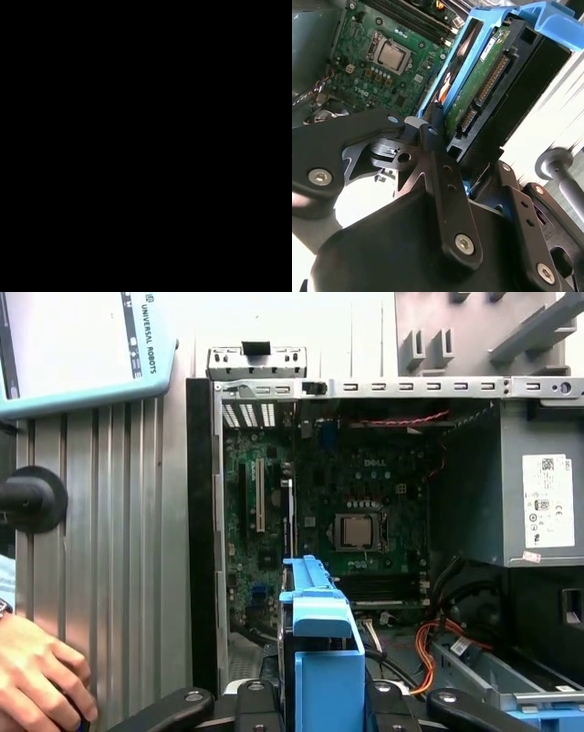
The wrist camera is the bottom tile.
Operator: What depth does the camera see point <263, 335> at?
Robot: About 45.2 centimeters
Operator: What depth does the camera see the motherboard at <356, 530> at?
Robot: About 43.2 centimeters
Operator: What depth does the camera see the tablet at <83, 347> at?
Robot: About 41.7 centimeters
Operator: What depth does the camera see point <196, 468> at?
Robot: About 27.8 centimeters
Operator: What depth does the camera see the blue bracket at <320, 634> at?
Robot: About 10.8 centimeters
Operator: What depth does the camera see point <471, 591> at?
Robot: About 44.5 centimeters
